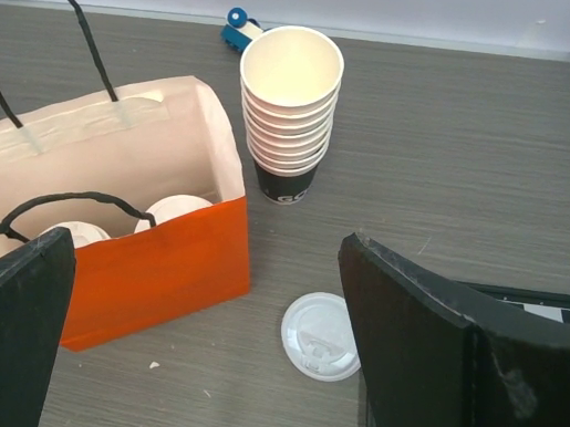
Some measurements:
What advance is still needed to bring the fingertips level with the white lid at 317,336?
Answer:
12.2 centimetres along the approach axis.
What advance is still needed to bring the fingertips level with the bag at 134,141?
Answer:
21.6 centimetres along the approach axis.
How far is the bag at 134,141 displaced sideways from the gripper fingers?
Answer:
Should be 6.7 centimetres to the left.
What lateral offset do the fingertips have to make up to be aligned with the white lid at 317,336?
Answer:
I'd say 11.3 centimetres to the right.
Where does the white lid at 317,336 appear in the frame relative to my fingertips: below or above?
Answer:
In the frame, the white lid at 317,336 is below the fingertips.
